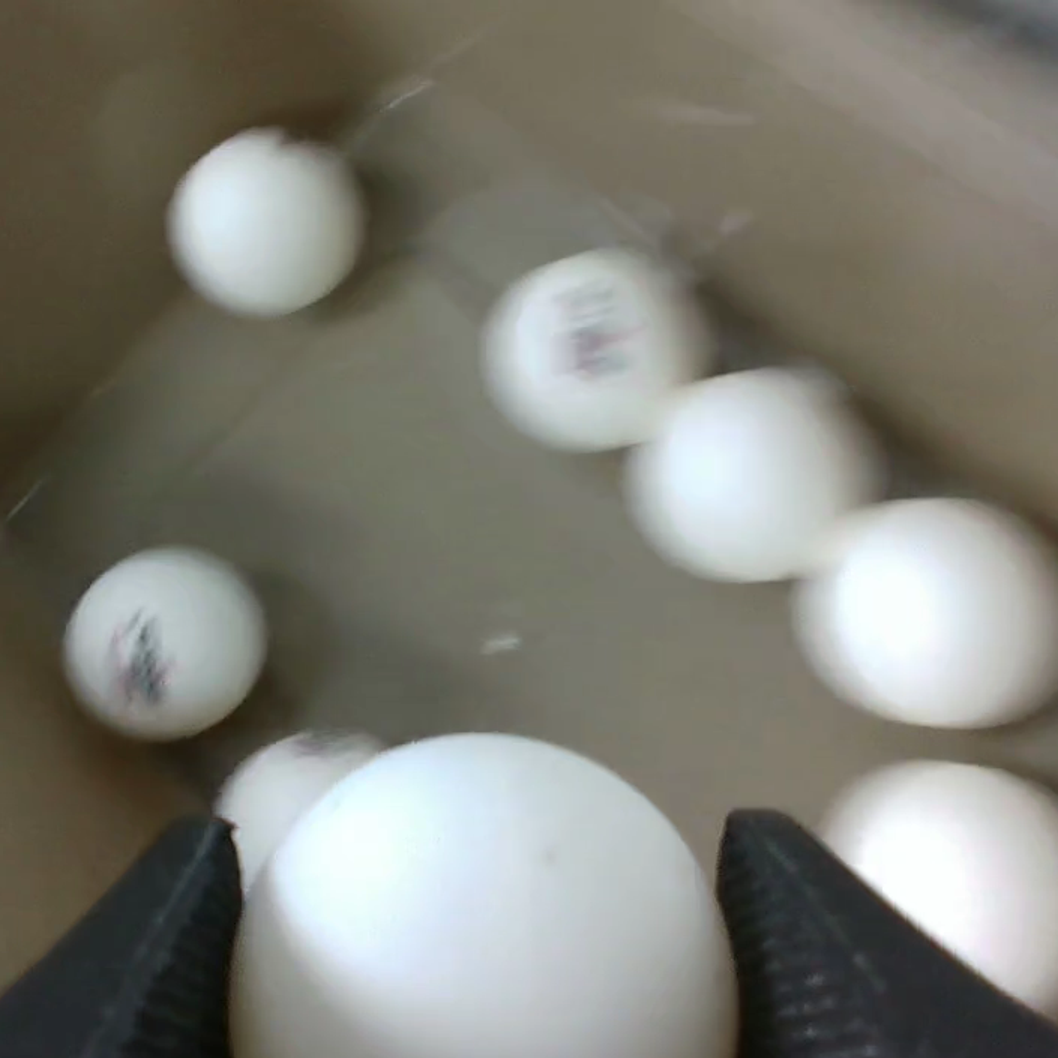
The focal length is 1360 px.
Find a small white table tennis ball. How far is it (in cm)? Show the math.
Location: (165, 643)
Endpoints: (94, 714), (236, 573)
Span in pixels = sqrt((236 - 94)^2 + (714 - 573)^2) = 200 px
Physical span: about 4.3 cm
Depth = focal length * physical span / span in pixels = 1360 * 4.3 / 200 = 29.2 cm
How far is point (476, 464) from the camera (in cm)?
30.1
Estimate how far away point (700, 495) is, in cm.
25.2
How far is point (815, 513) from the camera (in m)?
0.242
